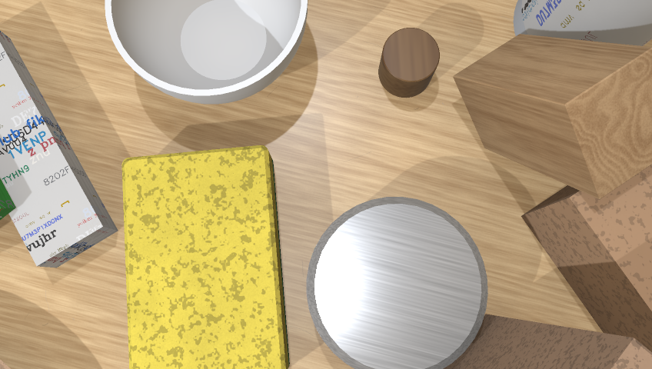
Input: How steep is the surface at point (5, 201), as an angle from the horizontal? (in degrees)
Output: 71 deg
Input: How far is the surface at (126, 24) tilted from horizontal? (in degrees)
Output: 78 deg
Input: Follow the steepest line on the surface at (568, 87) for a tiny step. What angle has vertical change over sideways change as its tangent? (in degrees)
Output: 58 deg
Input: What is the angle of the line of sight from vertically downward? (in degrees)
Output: 10 deg
